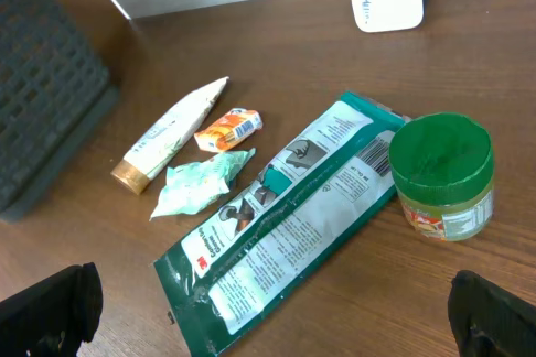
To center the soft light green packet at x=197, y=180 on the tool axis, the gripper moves 81 millimeters left and 123 millimeters down.
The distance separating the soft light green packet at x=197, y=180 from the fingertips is 326 millimeters.
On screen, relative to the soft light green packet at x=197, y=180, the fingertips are lower.
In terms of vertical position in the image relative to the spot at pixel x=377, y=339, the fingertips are further up.
